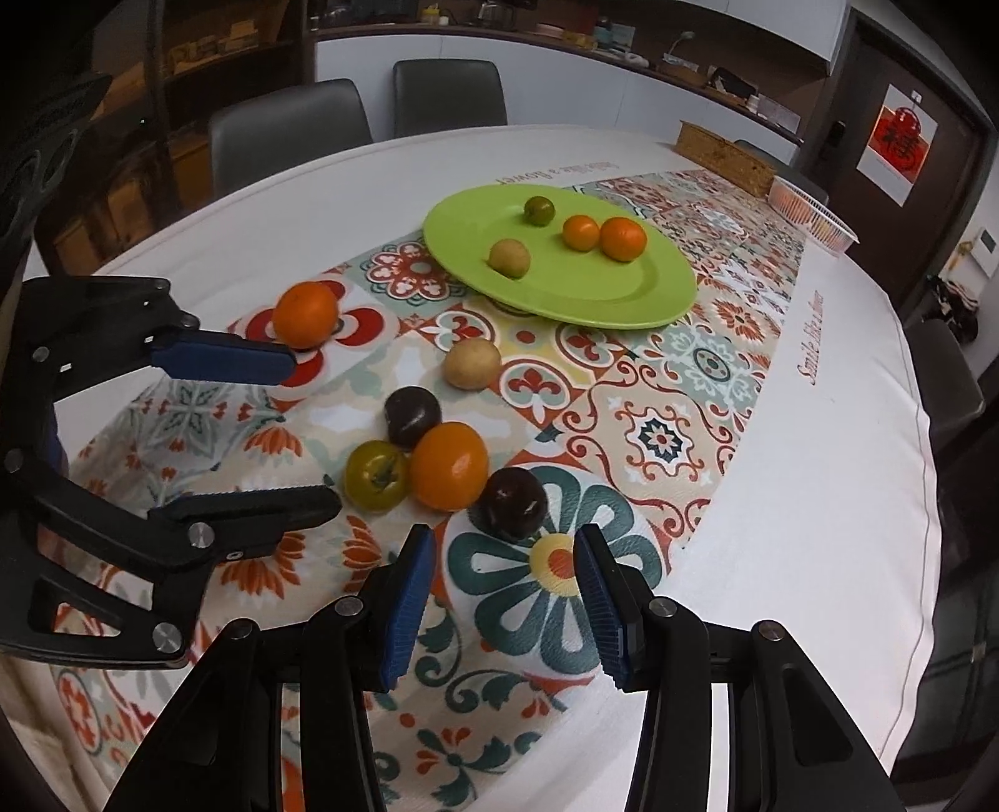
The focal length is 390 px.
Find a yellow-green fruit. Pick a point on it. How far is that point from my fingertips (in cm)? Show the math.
Where the fingertips would meet: pixel (508, 536), depth ≈ 12.9 cm
Yellow-green fruit: pixel (376, 476), depth ≈ 14.5 cm
Ahead = object depth − fingertip depth = 14.5 − 12.9 = 1.6 cm
Right of the fingertips ≈ -5.2 cm
Down from the fingertips ≈ -1.8 cm
Straight-line distance = √(ahead² + right² + down²) = √(1.6² + (-5.2)² + (-1.8)²) = 5.7 cm
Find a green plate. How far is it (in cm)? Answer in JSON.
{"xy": [631, 294], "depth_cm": 26.1}
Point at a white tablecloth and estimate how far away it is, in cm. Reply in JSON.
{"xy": [812, 500], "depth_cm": 19.3}
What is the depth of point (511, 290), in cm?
22.6
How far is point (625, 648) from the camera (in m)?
0.071
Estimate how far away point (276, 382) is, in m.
0.135
